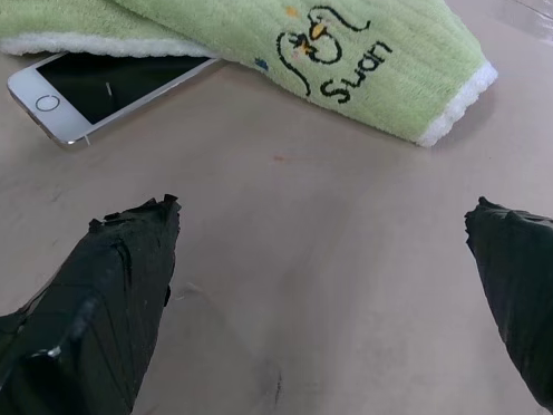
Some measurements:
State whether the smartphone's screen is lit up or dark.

The smartphone's screen is dark.

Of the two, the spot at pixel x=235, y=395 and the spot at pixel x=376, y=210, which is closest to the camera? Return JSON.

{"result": "spot at pixel x=235, y=395"}

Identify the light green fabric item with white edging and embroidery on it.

It is a light green towel.

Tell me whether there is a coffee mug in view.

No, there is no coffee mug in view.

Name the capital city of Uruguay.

The capital of Uruguay is Montevideo.

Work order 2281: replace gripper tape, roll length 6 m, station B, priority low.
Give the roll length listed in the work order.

The roll length listed is 6 m.

